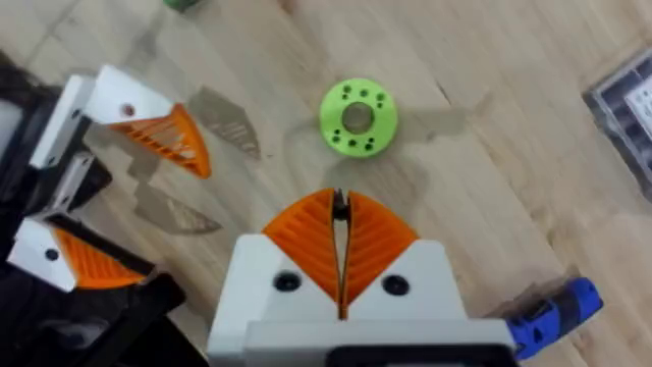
Estimate how far from the lens the lime-green disc at (x=359, y=144) is.
=> roughly 428 mm
In the real world, how wide is the lime-green disc at (x=359, y=144)?
=> roughly 86 mm
